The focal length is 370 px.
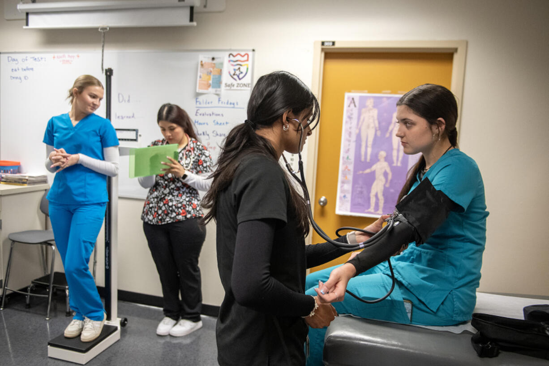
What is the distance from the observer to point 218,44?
2598 millimetres

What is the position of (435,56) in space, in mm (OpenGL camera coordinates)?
(1016, 799, -2330)

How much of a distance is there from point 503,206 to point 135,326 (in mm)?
2502

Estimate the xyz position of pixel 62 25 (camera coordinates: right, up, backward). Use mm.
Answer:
(-1603, 1192, -2793)

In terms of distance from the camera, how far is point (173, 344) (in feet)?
7.51

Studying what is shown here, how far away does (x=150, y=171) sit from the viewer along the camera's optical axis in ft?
6.93

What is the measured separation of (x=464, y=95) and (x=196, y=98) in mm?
1767

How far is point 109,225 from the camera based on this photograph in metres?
2.26

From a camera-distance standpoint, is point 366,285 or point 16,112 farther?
point 16,112

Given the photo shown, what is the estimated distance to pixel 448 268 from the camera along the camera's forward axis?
124 centimetres

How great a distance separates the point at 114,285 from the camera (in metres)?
2.33

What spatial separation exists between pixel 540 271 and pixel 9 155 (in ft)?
13.3

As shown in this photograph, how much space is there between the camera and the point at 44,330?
2.36m

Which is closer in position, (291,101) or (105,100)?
(291,101)

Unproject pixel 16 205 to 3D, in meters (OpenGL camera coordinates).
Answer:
(-1.93, -0.17, -2.76)

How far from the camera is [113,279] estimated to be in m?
2.31

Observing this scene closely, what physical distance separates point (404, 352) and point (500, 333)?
0.29 metres

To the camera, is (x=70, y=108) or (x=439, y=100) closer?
(x=439, y=100)

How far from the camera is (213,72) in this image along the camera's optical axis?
8.54 ft

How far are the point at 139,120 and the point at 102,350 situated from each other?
1.58m

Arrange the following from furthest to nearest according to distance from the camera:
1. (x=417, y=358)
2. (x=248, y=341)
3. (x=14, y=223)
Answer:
(x=14, y=223)
(x=417, y=358)
(x=248, y=341)

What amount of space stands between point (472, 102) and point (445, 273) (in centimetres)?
144

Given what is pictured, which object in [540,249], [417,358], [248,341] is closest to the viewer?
[248,341]
